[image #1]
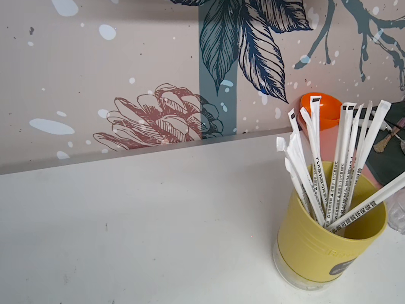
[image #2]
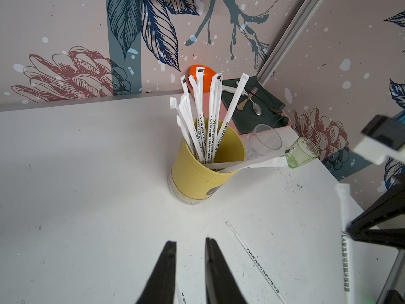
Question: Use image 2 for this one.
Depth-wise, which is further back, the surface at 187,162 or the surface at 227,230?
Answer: surface at 227,230

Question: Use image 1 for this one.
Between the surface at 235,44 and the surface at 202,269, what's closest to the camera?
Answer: surface at 202,269

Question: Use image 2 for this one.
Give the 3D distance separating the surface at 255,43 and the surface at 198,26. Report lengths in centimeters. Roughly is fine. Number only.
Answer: 30

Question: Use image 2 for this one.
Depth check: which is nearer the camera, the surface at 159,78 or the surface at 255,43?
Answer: surface at 159,78

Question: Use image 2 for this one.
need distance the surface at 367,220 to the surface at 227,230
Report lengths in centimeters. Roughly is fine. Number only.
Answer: 24

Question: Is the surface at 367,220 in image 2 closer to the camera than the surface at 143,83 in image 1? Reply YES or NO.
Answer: YES

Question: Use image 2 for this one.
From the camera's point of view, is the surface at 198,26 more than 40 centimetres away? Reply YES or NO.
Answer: YES

